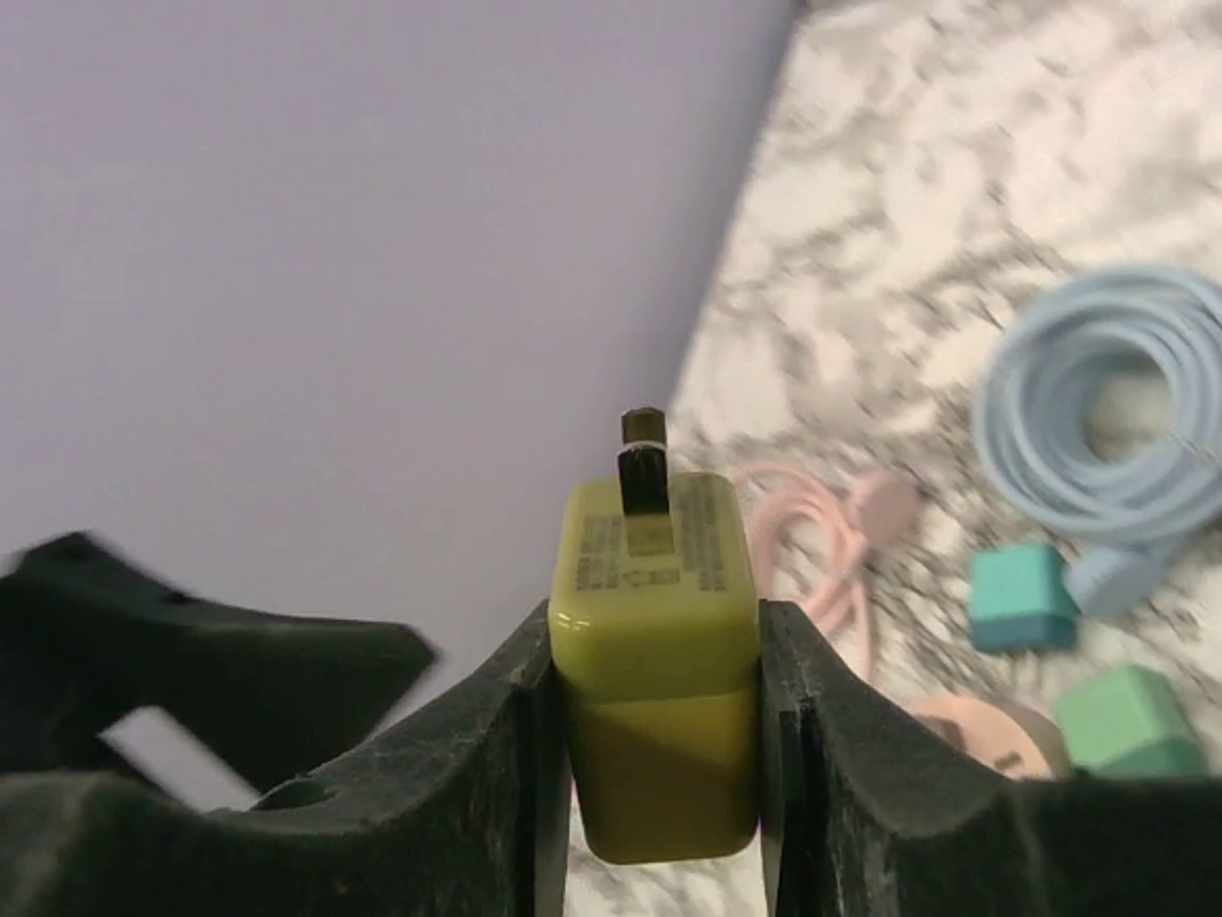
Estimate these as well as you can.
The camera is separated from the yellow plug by 11.4 centimeters.
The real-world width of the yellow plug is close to 2.6 centimeters.
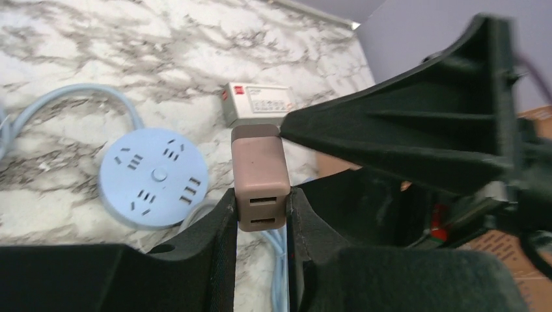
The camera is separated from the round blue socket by 29.2 centimeters.
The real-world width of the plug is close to 2.5 centimeters.
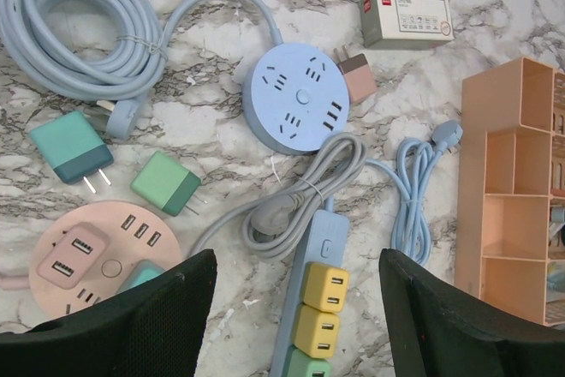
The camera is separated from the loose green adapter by 31.4 centimeters.
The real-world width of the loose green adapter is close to 4.5 centimeters.
